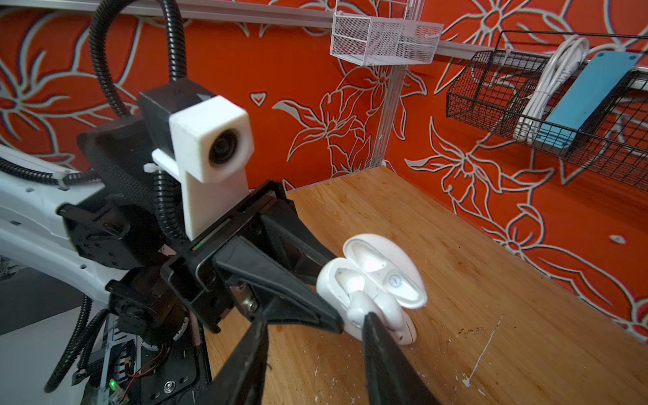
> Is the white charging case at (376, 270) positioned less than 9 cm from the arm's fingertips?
yes
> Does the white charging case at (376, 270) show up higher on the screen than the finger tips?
yes
